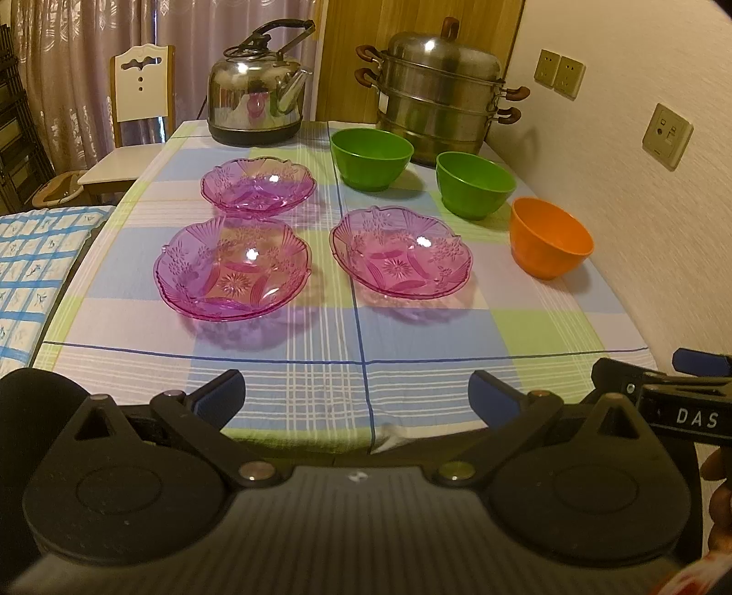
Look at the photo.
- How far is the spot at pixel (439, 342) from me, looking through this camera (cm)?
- Roughly 37.1 centimetres
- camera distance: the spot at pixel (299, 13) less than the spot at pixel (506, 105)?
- No
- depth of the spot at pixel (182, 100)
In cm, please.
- Roughly 137.9 centimetres
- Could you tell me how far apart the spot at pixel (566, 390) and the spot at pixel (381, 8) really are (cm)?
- Roughly 87.5 centimetres
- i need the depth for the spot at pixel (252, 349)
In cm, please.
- Roughly 33.2 centimetres
